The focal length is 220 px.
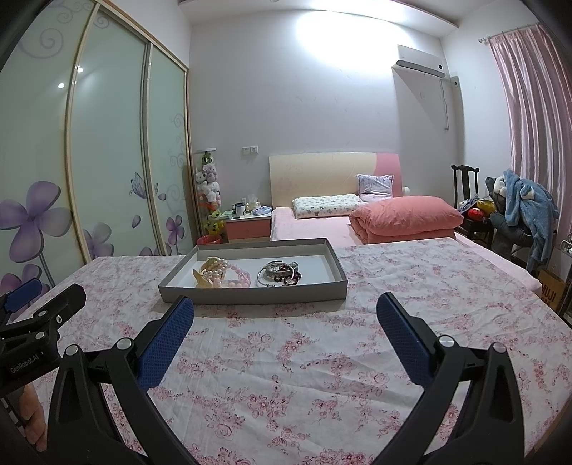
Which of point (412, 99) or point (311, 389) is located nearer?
point (311, 389)

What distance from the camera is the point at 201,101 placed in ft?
6.615

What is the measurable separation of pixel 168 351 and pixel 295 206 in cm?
198.2

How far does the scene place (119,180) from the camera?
3.606 ft

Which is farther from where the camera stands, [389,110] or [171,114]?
[389,110]

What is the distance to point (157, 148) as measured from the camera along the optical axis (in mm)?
1516

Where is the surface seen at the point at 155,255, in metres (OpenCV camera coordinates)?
(-1.025, 0.180, 1.522)

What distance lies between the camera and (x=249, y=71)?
1.932 m

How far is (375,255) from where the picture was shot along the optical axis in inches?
18.91

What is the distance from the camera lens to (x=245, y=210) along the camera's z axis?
2.185m

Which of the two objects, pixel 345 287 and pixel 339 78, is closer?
pixel 345 287

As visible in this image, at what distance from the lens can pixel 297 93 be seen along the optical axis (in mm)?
2023

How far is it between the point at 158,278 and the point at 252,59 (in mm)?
2494

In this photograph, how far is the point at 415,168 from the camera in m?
2.248

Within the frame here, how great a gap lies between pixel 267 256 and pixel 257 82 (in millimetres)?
2241

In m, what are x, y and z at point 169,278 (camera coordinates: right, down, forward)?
(-0.224, 0.090, 0.380)

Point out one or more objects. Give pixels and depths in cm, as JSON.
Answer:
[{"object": "tray", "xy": [250, 294], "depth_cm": 33.0}]

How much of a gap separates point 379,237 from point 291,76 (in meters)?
1.945
